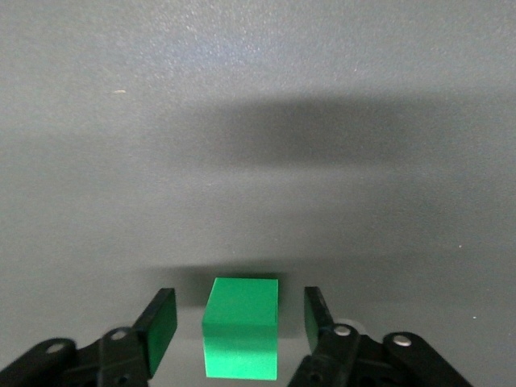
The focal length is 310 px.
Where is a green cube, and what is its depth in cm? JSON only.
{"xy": [240, 314], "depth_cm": 14.2}
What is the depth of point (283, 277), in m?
0.17
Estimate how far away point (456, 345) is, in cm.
16.9
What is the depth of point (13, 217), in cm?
16.3
